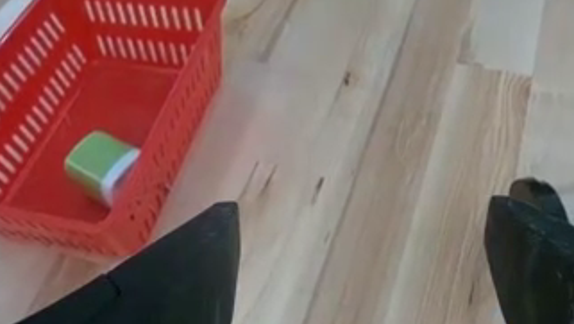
> What forward distance along the approach axis separates the fingertips from the green block at pixel 101,170? Report lengths in millimeters. Tell me briefly.
Something like 157 mm.
> How far should the hand move laterally to line up with the red basket at pixel 9,111? Report lengths in millimeters. Reply in plain English.
177 mm left to line up with the red basket at pixel 9,111.
> In the direction the gripper is pointing, how far off is the red basket at pixel 9,111? Report lengths in millimeters. Tell me briefly.
Estimated 198 mm.
> What direction, left or right, puts the gripper in line with the green block at pixel 101,170? Tell me briefly.
left
